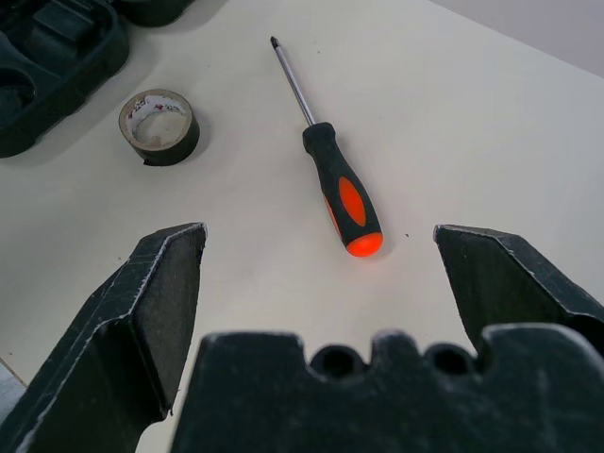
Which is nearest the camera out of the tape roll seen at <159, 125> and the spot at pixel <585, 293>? spot at pixel <585, 293>
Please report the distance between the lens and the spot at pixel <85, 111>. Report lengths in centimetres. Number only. 27.3
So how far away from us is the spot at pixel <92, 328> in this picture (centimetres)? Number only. 5.5
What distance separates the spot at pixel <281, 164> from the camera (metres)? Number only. 0.257
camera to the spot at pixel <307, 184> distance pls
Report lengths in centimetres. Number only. 25.2
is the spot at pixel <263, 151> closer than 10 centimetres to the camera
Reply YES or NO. NO
